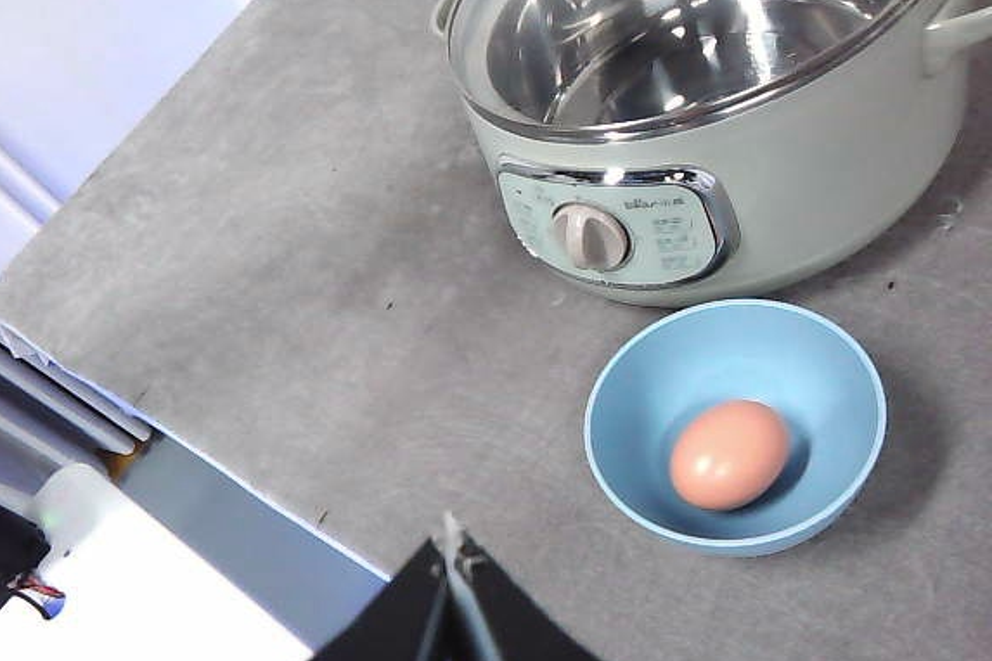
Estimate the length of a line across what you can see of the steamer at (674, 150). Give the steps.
Real size: about 22.4 cm
Edges: (480, 150), (949, 150)
Size in pixels = 949 - 480 = 469 px
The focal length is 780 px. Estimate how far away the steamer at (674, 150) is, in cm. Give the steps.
Depth = focal length * real size / size in pixels = 780 * 22.4 / 469 = 37.3 cm
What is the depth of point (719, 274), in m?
0.378
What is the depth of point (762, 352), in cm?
36.8
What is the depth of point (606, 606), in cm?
36.7
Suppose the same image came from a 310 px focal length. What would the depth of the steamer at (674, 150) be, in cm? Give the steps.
Depth = focal length * real size / size in pixels = 310 * 22.4 / 469 = 14.8 cm
